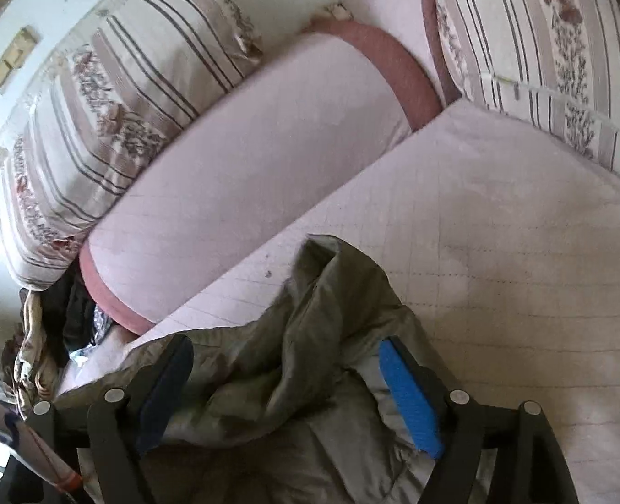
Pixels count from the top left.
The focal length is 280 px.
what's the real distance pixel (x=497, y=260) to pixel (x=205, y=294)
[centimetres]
Looks like 44.2 cm.
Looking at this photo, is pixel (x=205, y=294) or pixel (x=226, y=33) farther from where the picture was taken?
The more distant is pixel (x=205, y=294).
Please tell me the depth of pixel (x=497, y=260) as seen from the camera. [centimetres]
It's 26.0 cm away.
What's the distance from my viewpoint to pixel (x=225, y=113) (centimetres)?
It's about 41.1 cm away.
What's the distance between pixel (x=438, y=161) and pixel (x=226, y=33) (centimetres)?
My estimate is 37.6 cm.
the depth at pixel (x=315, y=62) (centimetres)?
39.2 cm or so.
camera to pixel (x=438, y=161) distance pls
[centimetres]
It's roughly 38.5 cm from the lens.
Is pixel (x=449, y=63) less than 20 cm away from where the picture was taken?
No
